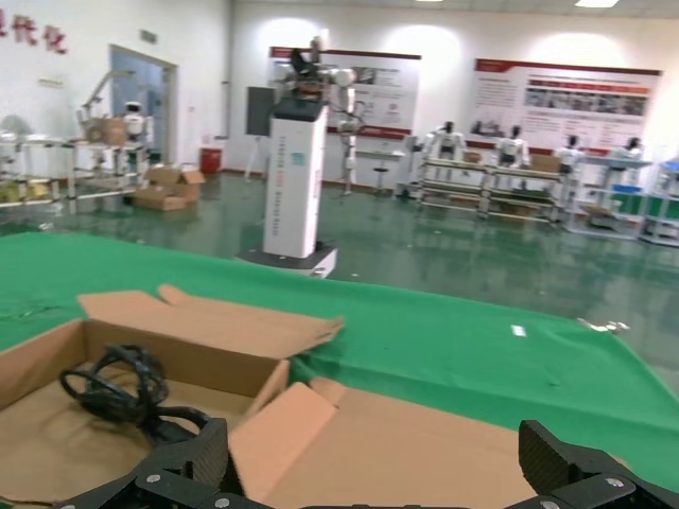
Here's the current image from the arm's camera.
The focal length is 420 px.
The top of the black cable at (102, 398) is three inches above the table.
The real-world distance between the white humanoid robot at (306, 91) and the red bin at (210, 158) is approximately one hundred ninety-six inches.
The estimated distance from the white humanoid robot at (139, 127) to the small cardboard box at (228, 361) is two hundred eleven inches.
